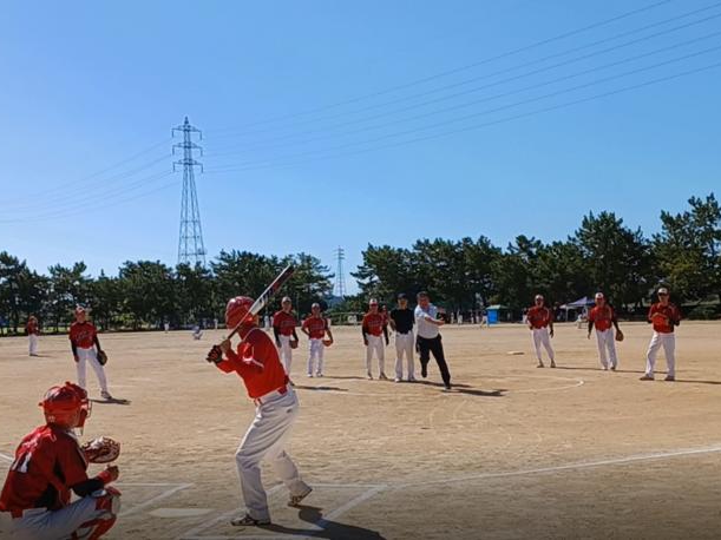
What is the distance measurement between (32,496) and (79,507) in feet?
0.96

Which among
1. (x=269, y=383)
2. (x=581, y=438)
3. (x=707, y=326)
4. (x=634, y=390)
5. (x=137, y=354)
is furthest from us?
(x=707, y=326)

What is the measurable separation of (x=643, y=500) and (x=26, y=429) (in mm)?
10181

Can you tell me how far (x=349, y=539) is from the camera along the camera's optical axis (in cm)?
624

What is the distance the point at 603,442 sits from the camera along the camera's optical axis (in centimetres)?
1054

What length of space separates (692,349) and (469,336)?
20665mm

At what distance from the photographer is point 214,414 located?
14.4m

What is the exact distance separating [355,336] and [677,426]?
43.1 m

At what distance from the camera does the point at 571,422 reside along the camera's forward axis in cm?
1238

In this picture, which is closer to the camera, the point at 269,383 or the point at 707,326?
the point at 269,383

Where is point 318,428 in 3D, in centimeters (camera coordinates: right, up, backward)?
(-69, -257, -1239)

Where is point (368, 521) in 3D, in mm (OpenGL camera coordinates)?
(73, -2217, -6734)

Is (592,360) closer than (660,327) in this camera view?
No

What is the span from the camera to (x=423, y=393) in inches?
664

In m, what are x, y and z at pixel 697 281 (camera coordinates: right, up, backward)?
(33.61, -1.12, -76.22)

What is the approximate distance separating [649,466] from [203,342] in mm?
42932

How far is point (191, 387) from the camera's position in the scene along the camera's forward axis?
19.7 meters

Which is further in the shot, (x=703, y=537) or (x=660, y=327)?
(x=660, y=327)

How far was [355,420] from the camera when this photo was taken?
13187mm

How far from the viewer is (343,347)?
38813mm

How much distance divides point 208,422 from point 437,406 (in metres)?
4.35

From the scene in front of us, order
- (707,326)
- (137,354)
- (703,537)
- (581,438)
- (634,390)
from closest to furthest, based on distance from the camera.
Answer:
(703,537)
(581,438)
(634,390)
(137,354)
(707,326)

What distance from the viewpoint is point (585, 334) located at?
47.8 m
